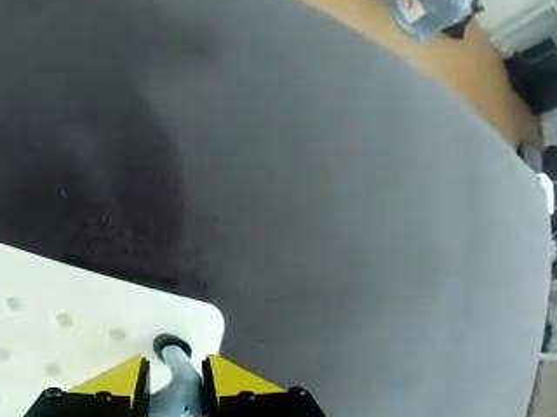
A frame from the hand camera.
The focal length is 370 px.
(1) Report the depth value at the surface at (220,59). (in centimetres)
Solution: 17 centimeters
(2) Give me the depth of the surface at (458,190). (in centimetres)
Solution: 24 centimeters
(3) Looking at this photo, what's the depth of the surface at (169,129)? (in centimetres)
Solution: 15 centimeters
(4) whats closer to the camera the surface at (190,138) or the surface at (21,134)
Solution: The surface at (21,134)
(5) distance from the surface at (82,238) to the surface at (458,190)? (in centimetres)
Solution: 23 centimeters
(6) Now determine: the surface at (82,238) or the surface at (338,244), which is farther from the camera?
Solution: The surface at (338,244)
